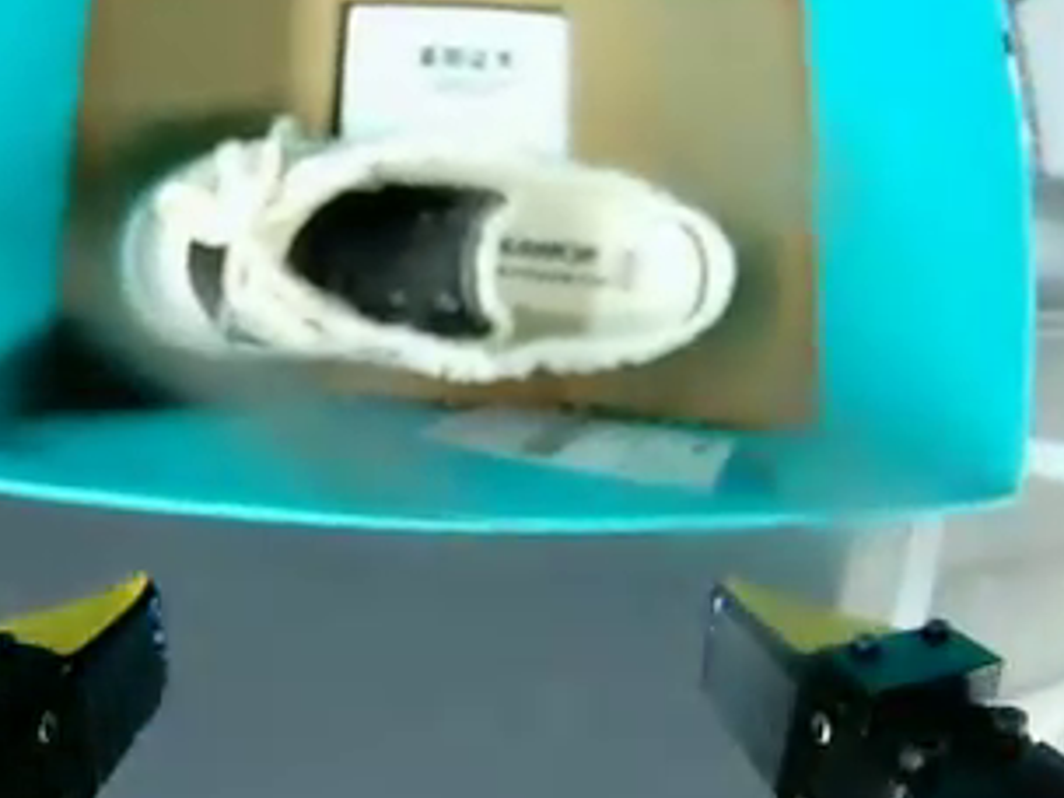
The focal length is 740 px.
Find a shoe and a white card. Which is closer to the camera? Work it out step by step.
Shoe: at (414, 257), depth ≈ 28.2 cm
White card: at (428, 68), depth ≈ 34.6 cm
Depths: 28.2 < 34.6
Closer to the camera: shoe
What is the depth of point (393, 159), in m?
0.27
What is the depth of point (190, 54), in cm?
34.4
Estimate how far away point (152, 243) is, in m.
0.29
